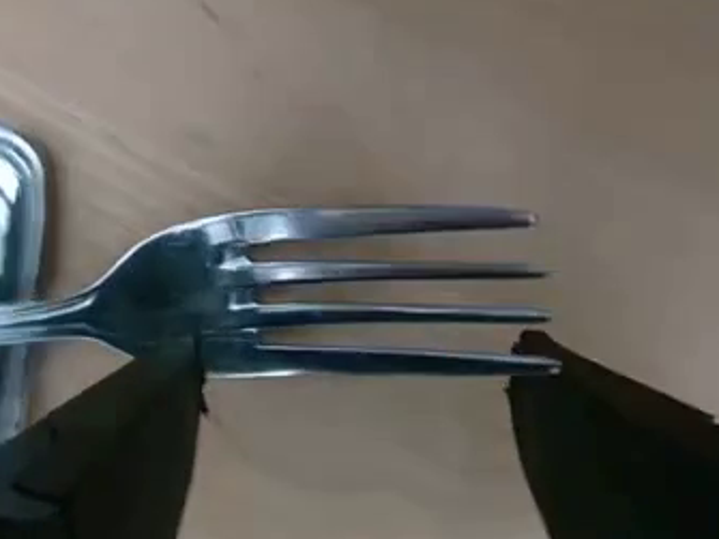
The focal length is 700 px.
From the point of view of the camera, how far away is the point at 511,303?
12.0 cm

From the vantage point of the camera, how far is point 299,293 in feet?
0.377

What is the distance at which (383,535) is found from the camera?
122 millimetres

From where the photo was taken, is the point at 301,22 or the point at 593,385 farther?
the point at 301,22

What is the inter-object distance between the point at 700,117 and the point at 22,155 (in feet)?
0.371

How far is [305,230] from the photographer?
0.112 metres

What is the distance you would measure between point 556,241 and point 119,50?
80 millimetres

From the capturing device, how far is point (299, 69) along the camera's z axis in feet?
0.372

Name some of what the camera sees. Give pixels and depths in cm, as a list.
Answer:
- fork (170, 288): 11.1 cm

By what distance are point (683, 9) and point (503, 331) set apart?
0.200ft

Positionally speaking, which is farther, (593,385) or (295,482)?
(295,482)

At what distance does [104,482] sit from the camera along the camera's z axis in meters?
0.062

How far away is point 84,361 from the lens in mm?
114

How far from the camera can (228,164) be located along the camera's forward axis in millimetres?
114

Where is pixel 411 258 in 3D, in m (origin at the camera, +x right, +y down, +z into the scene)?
(0.008, -0.002, 0.117)

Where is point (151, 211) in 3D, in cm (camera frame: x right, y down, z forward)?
(-3.5, -1.0, 11.4)

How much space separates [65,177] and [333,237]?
0.046m

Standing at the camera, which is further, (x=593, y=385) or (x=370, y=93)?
(x=370, y=93)
